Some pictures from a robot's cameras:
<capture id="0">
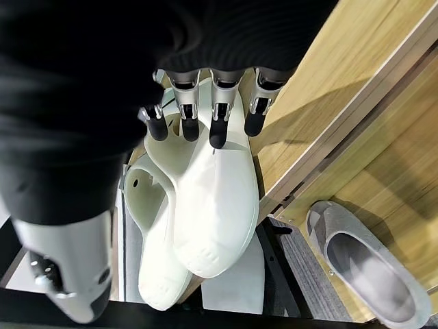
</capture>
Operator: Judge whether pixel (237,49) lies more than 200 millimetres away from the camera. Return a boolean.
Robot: false
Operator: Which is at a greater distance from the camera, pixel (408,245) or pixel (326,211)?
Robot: pixel (326,211)
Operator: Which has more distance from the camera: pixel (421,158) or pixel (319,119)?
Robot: pixel (421,158)
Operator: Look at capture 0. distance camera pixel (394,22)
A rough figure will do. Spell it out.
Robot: one hundred twenty-nine millimetres
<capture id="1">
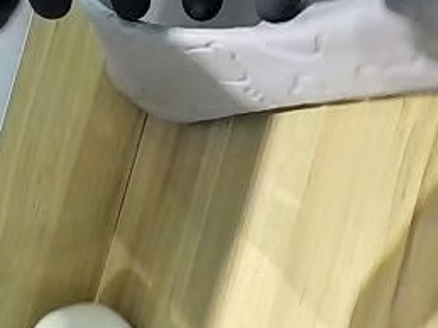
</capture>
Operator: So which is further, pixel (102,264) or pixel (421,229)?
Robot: pixel (102,264)
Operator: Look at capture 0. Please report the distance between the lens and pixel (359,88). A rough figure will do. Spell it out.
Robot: one hundred forty millimetres
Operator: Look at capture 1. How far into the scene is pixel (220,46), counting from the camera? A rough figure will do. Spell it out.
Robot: one hundred sixty-one millimetres
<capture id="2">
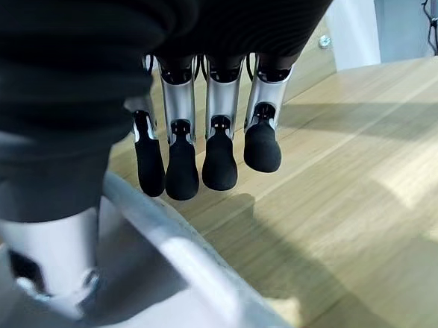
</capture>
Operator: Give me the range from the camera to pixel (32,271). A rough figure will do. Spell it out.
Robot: sixty-two millimetres
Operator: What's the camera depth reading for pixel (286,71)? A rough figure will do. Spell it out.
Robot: one hundred ten millimetres
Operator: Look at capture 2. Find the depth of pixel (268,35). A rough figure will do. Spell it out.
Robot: seventy-seven millimetres
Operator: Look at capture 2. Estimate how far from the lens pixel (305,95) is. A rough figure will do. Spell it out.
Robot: three hundred seventy-three millimetres
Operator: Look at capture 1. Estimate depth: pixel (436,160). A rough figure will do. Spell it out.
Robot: one hundred forty-five millimetres
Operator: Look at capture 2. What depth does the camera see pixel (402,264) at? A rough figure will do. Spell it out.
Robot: one hundred nine millimetres
